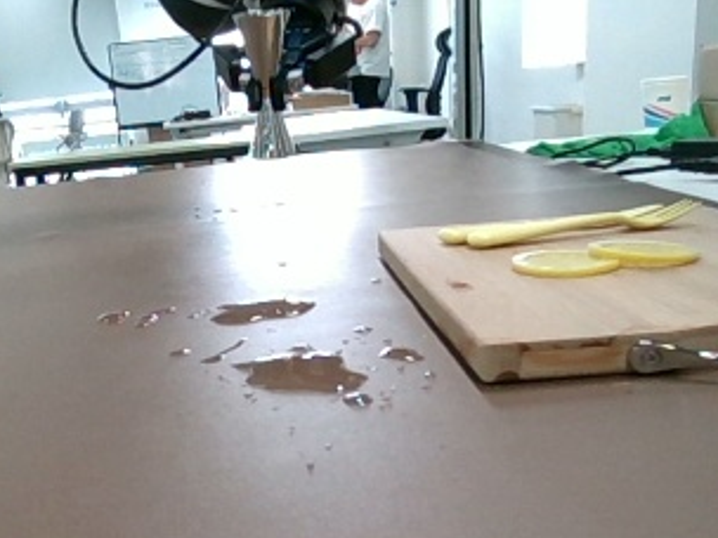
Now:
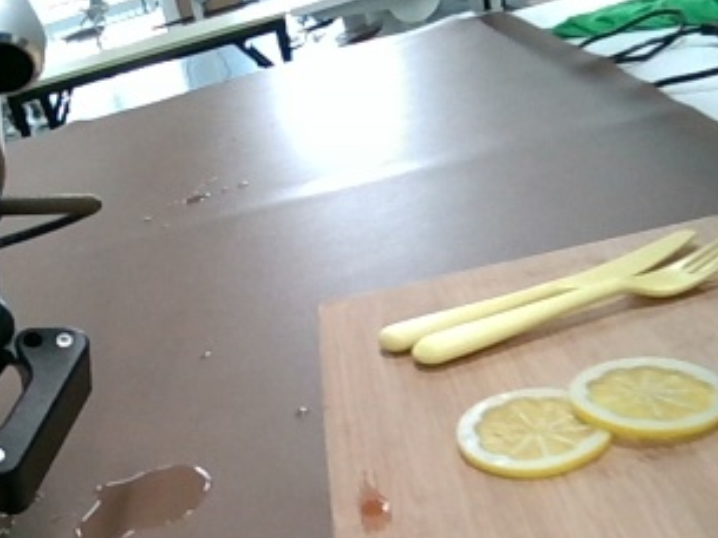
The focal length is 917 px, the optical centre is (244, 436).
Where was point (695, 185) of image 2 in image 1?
hidden
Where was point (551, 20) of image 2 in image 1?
[522, 146]
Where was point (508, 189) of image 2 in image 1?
[508, 209]
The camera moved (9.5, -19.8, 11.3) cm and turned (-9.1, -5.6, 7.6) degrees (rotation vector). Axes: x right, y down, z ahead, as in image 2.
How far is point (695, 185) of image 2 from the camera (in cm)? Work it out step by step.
Same point in image 1: hidden, so can't triangulate
Depth by eye ≈ 58.0 cm
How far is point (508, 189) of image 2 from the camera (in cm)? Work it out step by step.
Same point in image 1: (508, 209)
Lens distortion: small
With the camera's turn undone = (508, 209) rotated by (9.1, 5.6, -7.6) degrees = (581, -7)
Parallax in y = -7 - 189 = -196 px
Pixels from centre = -7 - 436 = -443 px
Depth = (focal length × move down - pixels from centre × move ahead) / parallax = (917 × (-19.8) - (-443) × 11.3) / (-196) = (-18156.6 - (-5005.9)) / (-196) = -13150.7 / (-196) = 67.1 cm
